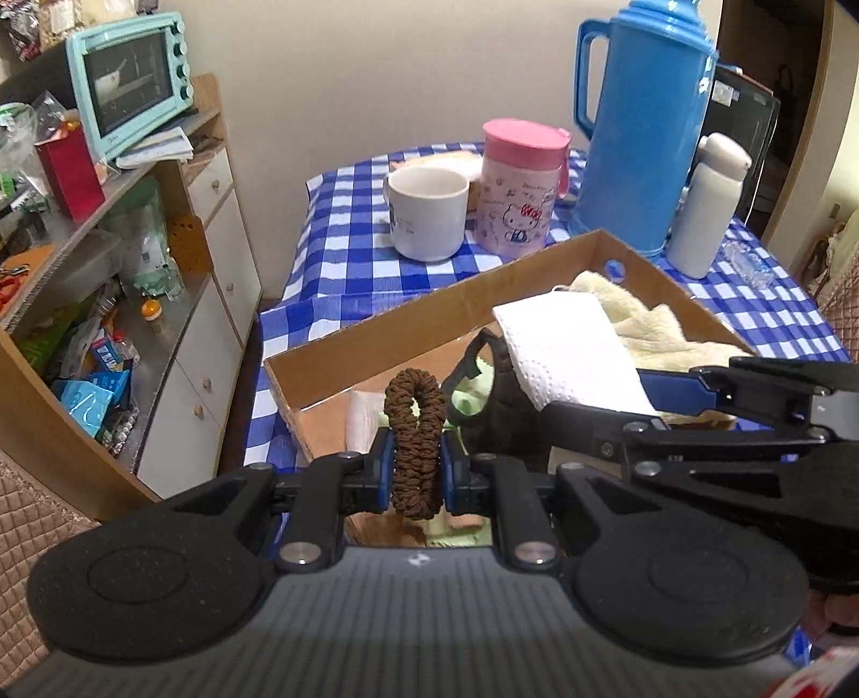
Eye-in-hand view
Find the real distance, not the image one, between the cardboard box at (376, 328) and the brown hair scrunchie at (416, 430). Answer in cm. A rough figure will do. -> That's roughly 14cm.
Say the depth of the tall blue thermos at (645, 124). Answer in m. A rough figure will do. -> Somewhere near 0.32m.
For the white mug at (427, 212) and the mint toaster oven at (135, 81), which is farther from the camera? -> It's the mint toaster oven.
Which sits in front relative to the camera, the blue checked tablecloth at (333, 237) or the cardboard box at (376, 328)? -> The closer one is the cardboard box.
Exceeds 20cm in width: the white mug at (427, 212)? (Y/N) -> N
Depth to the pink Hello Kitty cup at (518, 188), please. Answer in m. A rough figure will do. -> Approximately 0.37m.
